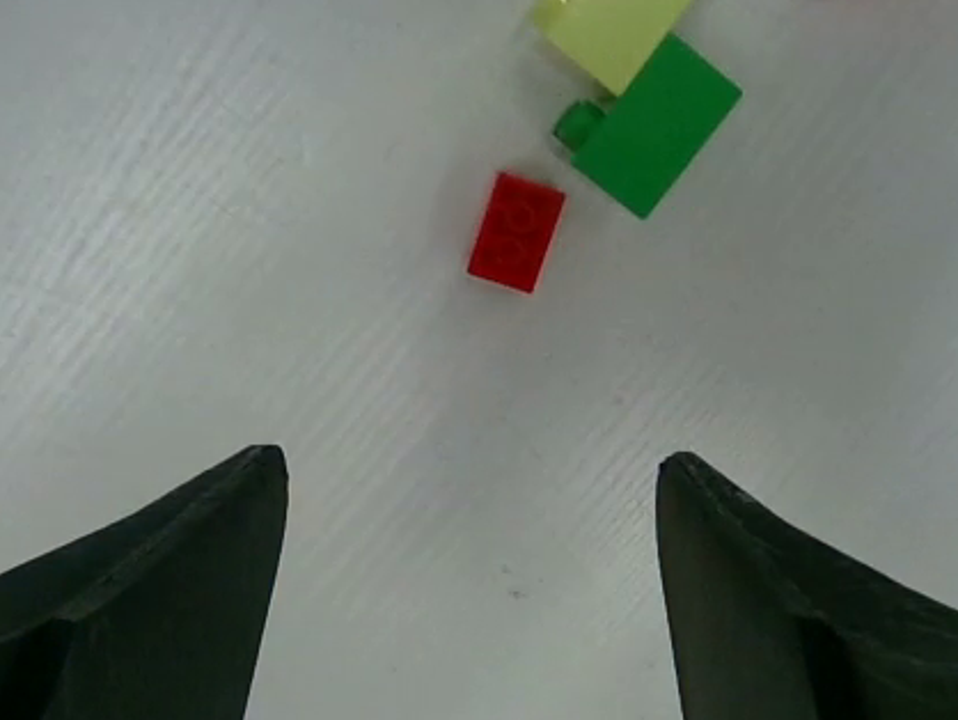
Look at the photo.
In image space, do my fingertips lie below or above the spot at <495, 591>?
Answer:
above
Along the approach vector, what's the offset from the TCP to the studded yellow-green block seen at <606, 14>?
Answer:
7.7 centimetres
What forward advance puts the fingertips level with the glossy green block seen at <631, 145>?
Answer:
6.3 centimetres
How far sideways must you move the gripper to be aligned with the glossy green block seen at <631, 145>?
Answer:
right by 3.1 centimetres
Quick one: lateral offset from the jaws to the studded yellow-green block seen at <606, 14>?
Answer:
right by 2.6 centimetres
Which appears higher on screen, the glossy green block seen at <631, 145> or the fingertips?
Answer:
the glossy green block seen at <631, 145>
